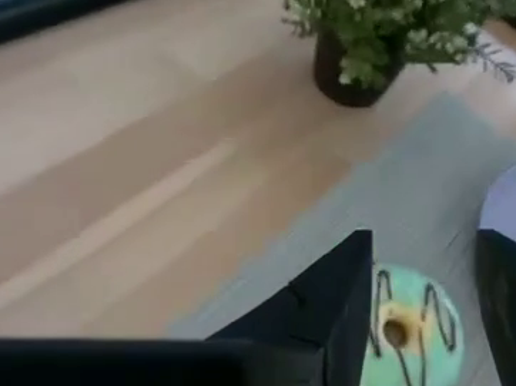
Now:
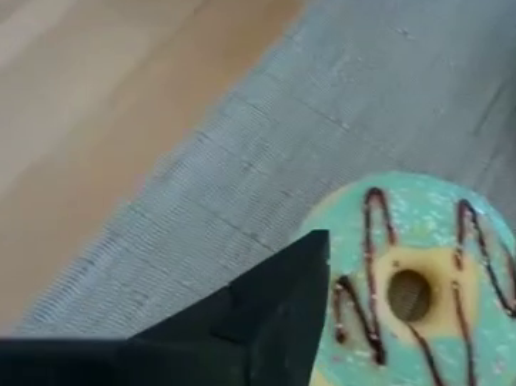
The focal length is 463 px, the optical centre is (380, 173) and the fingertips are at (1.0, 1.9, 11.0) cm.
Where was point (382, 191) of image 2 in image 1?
[387, 272]
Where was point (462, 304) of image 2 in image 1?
[423, 339]
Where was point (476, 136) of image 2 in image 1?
[443, 254]
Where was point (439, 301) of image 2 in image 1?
[411, 337]
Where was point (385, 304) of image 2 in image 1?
[382, 335]
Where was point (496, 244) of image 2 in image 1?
[444, 309]
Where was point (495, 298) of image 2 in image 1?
[441, 338]
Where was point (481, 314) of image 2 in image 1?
[432, 345]
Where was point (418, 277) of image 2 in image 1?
[400, 325]
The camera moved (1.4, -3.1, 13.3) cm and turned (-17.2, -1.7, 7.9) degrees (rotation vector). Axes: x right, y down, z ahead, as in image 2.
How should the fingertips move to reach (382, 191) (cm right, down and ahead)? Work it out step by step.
Same point in image 1: (387, 272)
Lens distortion: small
With the camera's turn undone = (387, 272) rotated by (17.2, 1.7, -7.9) degrees = (404, 129)
Parallax in y = 129 - 191 = -62 px
Pixels from centre = 129 - 173 = -44 px
Depth = (focal length × move down - pixels from centre × move ahead) / parallax = (463 × (-3.1) - (-44) × 13.3) / (-62) = (-1435.3 - (-585.2)) / (-62) = -850.1 / (-62) = 13.7 cm
Right of the camera = (x - centre x) × depth / focal length = (382 - 380) × 13.7 / 463 = 0.1 cm
Down from the camera = (y - centre y) × depth / focal length = (191 - 173) × 13.7 / 463 = 0.5 cm
From the fingertips = (right, down, depth) - fingertips = (0.1, 0.5, 13.7) - (1.0, 1.9, 11.0) = (-0.9, -1.4, 2.7) cm
Between the fingers? no
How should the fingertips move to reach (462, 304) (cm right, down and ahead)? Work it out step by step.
Same point in image 1: (423, 339)
Lens distortion: small
With the camera's turn undone = (423, 339) rotated by (17.2, 1.7, -7.9) degrees = (446, 186)
Parallax in y = 186 - 304 = -118 px
Pixels from centre = 186 - 173 = 13 px
Depth = (focal length × move down - pixels from centre × move ahead) / parallax = (463 × (-3.1) - 13 × 13.3) / (-118) = (-1435.3 - 172.9) / (-118) = -1608.2 / (-118) = 13.6 cm
Right of the camera = (x - centre x) × depth / focal length = (462 - 380) × 13.6 / 463 = 2.4 cm
Down from the camera = (y - centre y) × depth / focal length = (304 - 173) × 13.6 / 463 = 3.8 cm
From the fingertips = (right, down, depth) - fingertips = (2.4, 3.8, 13.6) - (1.0, 1.9, 11.0) = (1.4, 1.9, 2.6) cm
Between the fingers? no
